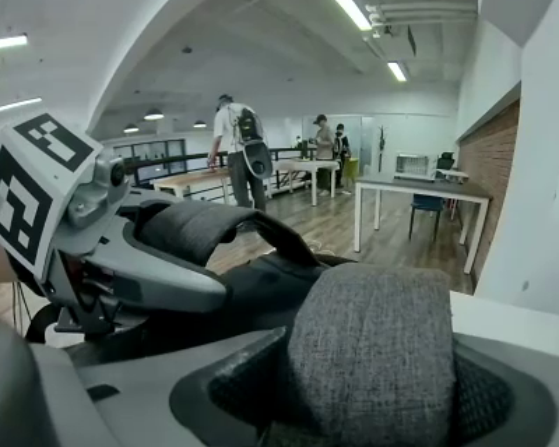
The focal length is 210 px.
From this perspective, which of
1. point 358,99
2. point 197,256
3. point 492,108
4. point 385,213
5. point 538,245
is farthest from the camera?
point 358,99

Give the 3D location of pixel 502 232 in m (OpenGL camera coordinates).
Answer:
(0.770, -0.029, -0.468)

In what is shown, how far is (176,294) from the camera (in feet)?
0.426

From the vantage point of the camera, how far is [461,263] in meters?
1.588

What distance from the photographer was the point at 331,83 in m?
5.098

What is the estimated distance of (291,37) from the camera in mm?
3351

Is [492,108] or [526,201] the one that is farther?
[492,108]

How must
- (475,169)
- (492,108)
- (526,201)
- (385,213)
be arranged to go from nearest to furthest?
1. (526,201)
2. (492,108)
3. (475,169)
4. (385,213)

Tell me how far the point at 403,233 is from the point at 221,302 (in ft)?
9.490

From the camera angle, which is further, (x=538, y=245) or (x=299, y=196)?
(x=299, y=196)

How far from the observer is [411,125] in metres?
4.432

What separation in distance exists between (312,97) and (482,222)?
5.589 meters

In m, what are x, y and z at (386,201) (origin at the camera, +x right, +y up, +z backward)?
(2.248, 0.485, -4.061)

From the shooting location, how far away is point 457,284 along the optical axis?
1.335 metres

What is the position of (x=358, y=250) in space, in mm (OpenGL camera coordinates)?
(878, -314, -2241)

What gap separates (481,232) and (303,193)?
14.815 ft

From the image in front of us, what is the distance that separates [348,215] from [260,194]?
5.001 ft

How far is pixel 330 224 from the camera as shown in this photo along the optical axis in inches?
125.21

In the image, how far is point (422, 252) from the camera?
77.43 inches

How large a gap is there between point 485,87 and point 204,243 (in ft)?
7.453

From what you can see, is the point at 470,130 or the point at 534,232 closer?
the point at 534,232

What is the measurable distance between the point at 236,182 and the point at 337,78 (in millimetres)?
4459

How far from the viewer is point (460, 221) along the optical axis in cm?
247.3
